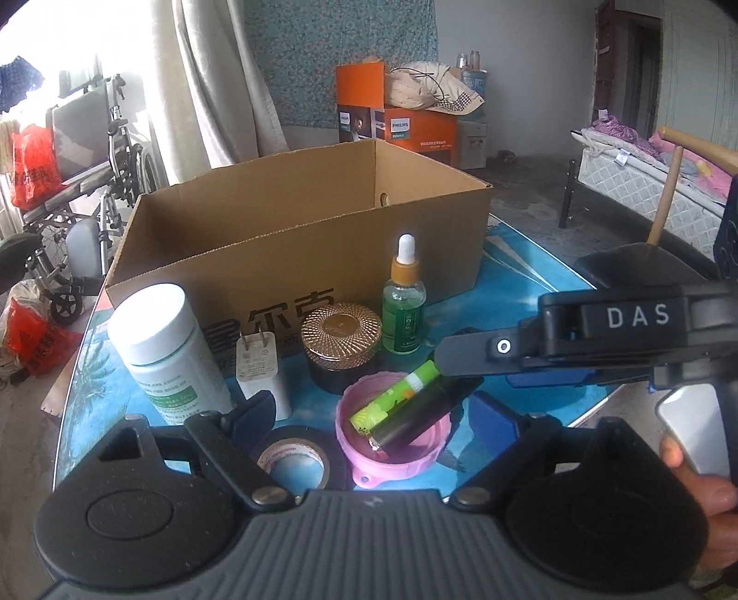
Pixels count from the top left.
Horizontal direction for moving the green dropper bottle at (403, 297) to the cardboard box at (267, 240)? (left/right)
left
To bring the cardboard box at (267, 240) over to the white bottle at (155, 332), does the robot need to move it down or up in the image?
down
From the camera's view, to reach the green dropper bottle at (403, 297), which way must the white bottle at (155, 332) travel horizontally?
right
